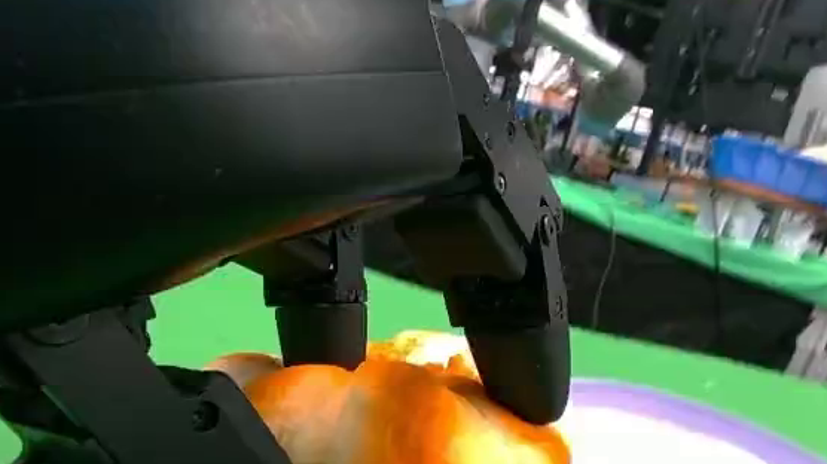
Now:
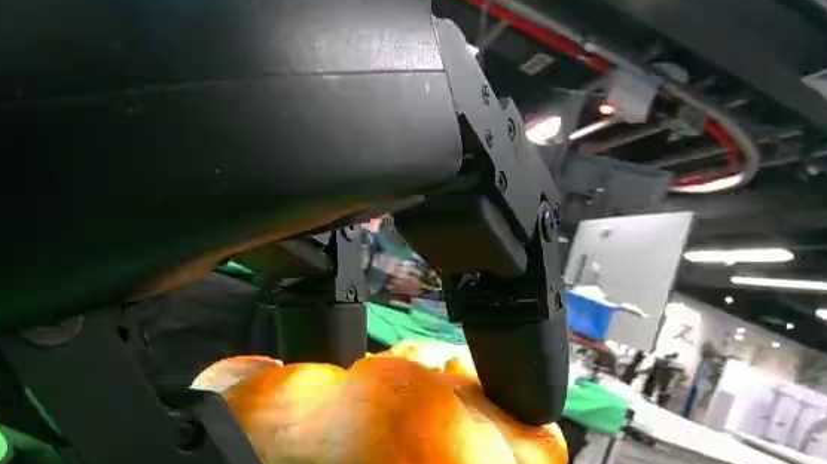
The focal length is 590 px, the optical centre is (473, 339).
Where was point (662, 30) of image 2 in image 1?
out of view
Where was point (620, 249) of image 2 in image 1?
out of view
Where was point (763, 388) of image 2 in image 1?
out of view
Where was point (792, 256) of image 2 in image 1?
out of view
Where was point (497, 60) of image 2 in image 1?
out of view
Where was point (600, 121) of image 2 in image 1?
out of view
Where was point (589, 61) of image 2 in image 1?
out of view
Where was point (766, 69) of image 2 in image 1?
out of view
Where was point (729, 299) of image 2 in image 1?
out of view
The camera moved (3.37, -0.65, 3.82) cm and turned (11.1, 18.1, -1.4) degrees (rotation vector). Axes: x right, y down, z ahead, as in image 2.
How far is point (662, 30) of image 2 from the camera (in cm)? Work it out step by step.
In image 1: out of view, so can't triangulate
Estimated depth ≈ 365.6 cm
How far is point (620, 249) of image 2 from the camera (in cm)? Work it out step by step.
In image 1: out of view, so can't triangulate
Estimated depth ≈ 159.6 cm
